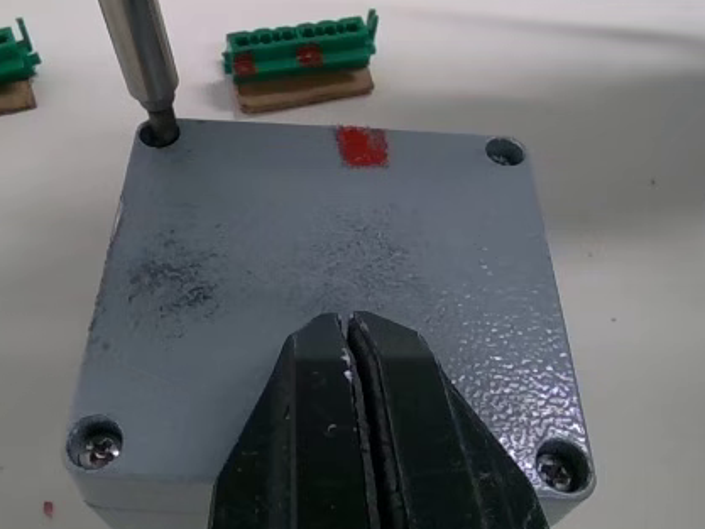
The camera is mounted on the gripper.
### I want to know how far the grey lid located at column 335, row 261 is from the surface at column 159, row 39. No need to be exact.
about 0.05 meters

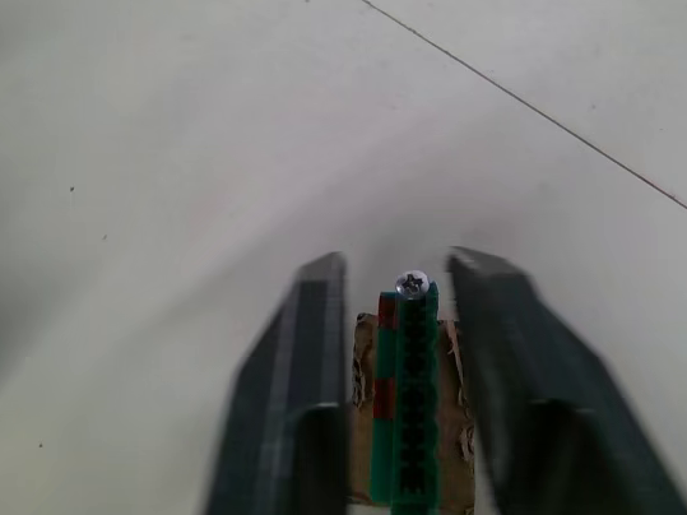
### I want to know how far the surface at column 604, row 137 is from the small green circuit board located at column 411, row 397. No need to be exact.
about 0.11 meters

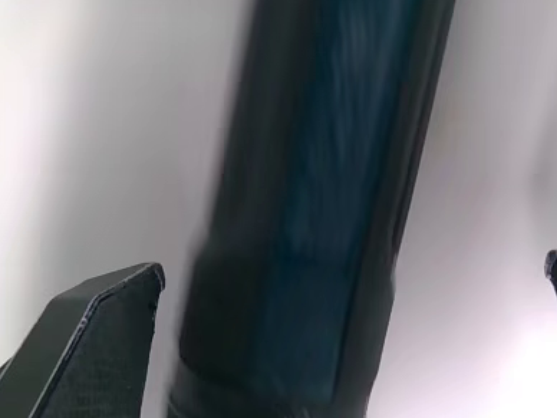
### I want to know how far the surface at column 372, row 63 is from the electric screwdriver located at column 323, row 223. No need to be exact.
about 0.03 meters

